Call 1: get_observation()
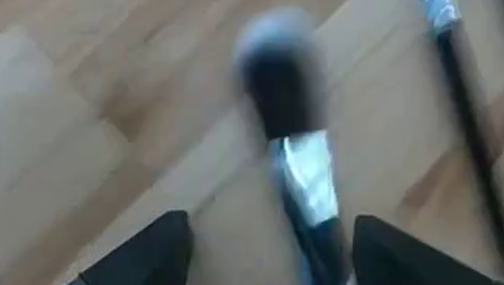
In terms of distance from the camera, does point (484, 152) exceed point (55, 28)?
yep
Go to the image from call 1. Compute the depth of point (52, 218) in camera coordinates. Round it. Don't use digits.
ten centimetres
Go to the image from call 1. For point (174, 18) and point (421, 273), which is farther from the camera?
point (174, 18)
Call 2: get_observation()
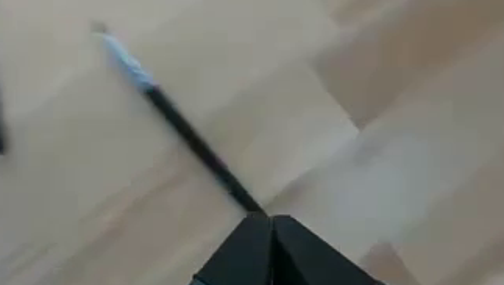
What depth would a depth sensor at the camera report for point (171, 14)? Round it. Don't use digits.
twenty-two centimetres
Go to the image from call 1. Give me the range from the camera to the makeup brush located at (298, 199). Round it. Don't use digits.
eleven centimetres
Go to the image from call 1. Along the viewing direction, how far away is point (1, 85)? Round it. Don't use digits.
nine centimetres
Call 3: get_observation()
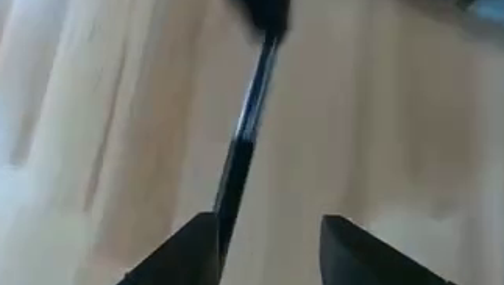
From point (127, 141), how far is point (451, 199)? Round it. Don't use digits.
fifteen centimetres
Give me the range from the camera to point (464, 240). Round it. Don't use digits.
twenty centimetres
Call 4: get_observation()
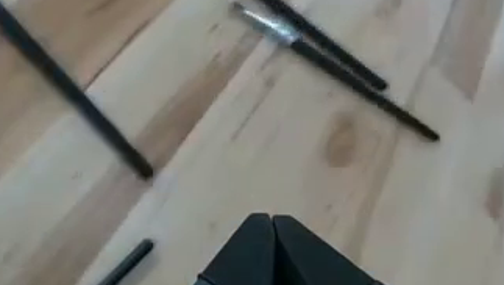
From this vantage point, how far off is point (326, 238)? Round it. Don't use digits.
twenty-four centimetres
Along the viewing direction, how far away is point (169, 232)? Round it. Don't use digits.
twenty centimetres
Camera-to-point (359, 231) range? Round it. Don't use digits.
twenty-five centimetres
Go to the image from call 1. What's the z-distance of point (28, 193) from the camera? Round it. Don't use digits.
nine centimetres
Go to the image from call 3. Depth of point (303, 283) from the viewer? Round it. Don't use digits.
twenty-one centimetres
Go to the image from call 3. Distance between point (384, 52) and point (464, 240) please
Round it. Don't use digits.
nine centimetres
